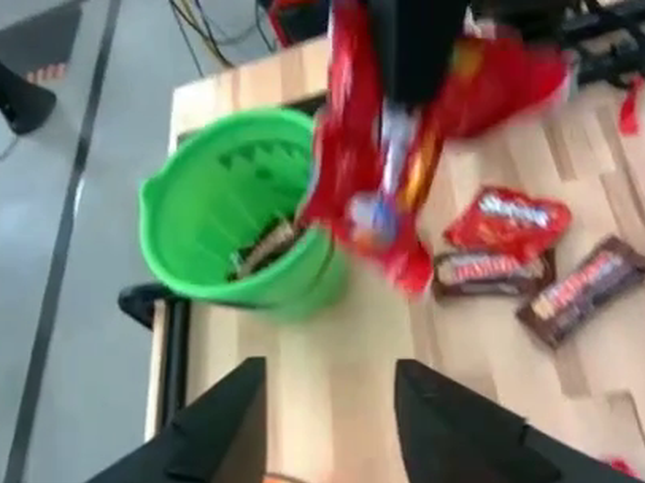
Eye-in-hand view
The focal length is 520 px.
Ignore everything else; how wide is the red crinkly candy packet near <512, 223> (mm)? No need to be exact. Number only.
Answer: 79
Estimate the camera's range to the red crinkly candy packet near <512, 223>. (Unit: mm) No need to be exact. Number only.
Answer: 427
